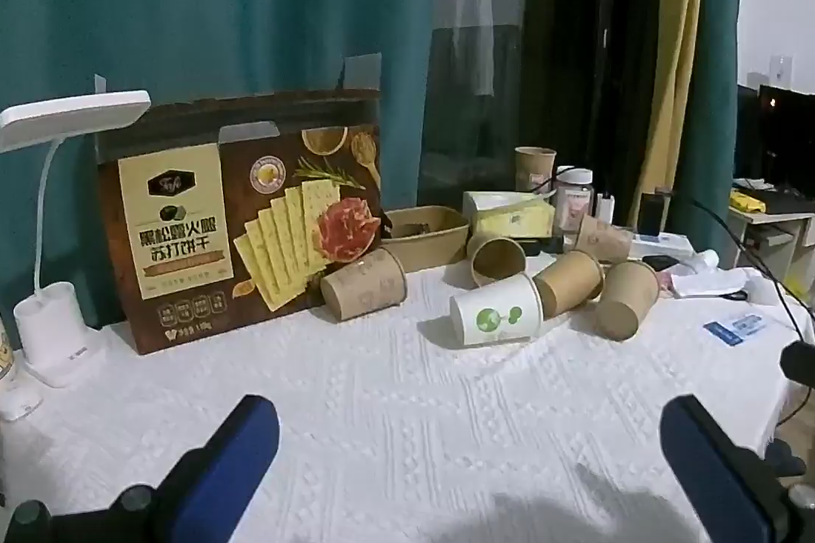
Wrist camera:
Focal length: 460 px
**Quick check: width of the brown paper cup seen at <371, 284> (mm)? Tell me briefly.**
Somewhere near 59mm.

**What's the depth to the brown paper cup seen at <371, 284> (mm)? Tell me briefly.**
Somewhere near 508mm.

**Quick question, how long is the brown paper cup seen at <371, 284> (mm)? Tell me briefly.**
About 96mm, I think.

